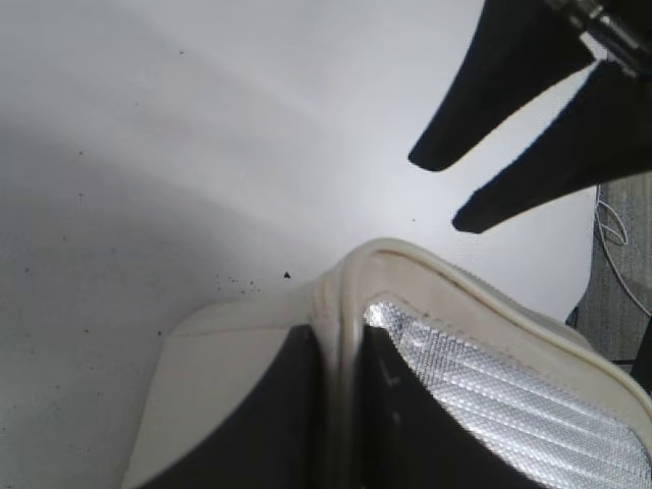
more distant: pixel (400, 56) or pixel (340, 224)	pixel (400, 56)
more distant: pixel (268, 454) or pixel (350, 117)	pixel (350, 117)
more distant: pixel (284, 383) or pixel (77, 306)	pixel (77, 306)
measured depth of pixel (175, 287) (millimeters)	235
range pixel (400, 56) to pixel (268, 454) (millimeters)	306
true distance pixel (175, 287) to pixel (350, 117) (millimeters)	144
